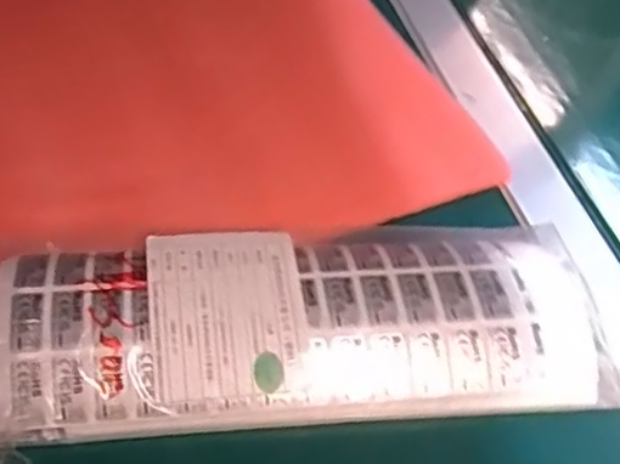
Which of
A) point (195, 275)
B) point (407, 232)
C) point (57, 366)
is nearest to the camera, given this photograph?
point (57, 366)

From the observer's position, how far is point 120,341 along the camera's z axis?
35.6 centimetres

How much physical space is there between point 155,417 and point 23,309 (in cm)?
8.2

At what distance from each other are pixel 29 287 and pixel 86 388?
59mm

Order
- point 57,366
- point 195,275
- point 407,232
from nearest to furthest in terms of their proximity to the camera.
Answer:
point 57,366 < point 195,275 < point 407,232

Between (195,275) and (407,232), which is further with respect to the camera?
(407,232)

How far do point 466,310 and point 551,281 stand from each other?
4.9 centimetres

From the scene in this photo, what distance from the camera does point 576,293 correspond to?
0.399 metres

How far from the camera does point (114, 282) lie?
1.227 feet

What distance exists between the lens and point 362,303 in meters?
0.383

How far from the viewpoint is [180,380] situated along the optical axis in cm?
35.3

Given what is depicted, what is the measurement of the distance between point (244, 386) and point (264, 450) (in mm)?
127

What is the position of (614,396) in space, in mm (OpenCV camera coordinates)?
(150, 82, 386)

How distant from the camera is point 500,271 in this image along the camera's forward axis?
405 millimetres

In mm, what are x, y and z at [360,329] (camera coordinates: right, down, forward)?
(25, 48, 378)

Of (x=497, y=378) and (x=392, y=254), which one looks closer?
(x=497, y=378)

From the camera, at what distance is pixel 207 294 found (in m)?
0.379

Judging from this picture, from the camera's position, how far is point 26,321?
35.3 centimetres

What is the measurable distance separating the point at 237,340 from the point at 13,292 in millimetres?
112

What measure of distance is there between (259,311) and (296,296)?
0.068 feet

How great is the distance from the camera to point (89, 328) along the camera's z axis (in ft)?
1.174

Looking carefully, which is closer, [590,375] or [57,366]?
[57,366]

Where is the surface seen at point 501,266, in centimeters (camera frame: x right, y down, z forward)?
(9.9, 1.9, 40.8)
